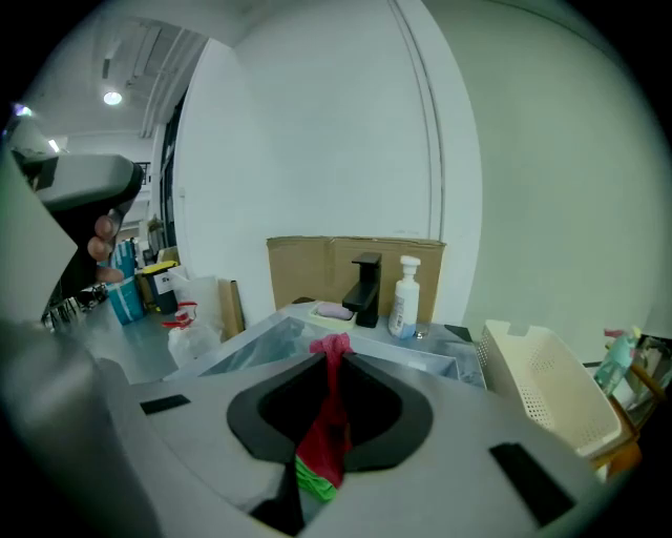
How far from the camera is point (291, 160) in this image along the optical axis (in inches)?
19.14

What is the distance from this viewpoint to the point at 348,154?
0.404 m

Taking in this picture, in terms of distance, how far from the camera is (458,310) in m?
0.353

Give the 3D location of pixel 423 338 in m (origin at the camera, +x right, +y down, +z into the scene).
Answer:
(0.191, 0.147, 0.309)

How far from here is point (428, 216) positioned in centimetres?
35.7

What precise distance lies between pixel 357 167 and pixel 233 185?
650 mm

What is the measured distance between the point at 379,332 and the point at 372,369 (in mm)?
288

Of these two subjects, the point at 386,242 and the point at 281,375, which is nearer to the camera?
the point at 281,375

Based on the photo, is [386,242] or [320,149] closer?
[386,242]

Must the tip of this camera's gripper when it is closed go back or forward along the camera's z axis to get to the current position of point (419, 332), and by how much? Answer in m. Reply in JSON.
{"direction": "forward", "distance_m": 0.220}

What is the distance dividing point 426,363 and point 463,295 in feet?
0.663

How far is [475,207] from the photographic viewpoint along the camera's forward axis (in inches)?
11.10

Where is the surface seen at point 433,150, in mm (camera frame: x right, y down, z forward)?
(239, -302, 300)

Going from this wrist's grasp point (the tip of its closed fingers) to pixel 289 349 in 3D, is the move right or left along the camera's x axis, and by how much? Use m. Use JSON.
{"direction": "left", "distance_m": 0.132}

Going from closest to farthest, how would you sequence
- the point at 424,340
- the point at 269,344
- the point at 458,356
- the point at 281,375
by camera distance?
the point at 281,375 → the point at 458,356 → the point at 424,340 → the point at 269,344

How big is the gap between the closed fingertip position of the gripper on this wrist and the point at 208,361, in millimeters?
301

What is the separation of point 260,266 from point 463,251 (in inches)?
29.33

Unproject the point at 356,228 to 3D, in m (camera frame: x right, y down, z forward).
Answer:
(0.057, -0.128, 0.451)

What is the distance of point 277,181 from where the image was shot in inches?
21.00

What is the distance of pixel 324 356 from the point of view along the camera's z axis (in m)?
0.100

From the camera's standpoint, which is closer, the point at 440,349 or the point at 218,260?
the point at 440,349

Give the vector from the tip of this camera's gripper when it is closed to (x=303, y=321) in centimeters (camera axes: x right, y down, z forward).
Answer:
(-7.8, 7.4, 28.9)

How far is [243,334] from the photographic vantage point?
1.079 feet

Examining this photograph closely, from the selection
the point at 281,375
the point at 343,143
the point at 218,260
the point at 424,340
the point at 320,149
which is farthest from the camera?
the point at 218,260

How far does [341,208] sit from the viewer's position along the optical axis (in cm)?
45.5

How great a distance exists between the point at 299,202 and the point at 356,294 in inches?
15.86

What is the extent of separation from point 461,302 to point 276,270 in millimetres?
638
